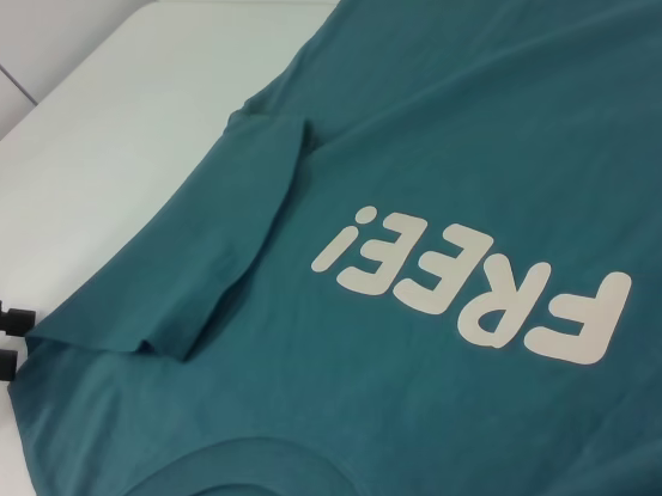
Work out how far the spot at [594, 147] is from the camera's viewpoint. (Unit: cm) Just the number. 37.9
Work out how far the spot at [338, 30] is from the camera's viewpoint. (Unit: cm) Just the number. 58.6
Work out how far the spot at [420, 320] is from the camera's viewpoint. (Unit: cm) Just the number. 36.1
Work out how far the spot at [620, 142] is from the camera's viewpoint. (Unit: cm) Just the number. 37.3
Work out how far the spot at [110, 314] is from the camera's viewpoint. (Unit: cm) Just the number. 48.3
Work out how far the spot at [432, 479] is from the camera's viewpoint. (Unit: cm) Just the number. 30.6
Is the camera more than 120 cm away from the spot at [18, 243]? Nope.
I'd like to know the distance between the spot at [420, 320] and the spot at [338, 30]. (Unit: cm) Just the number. 31.1
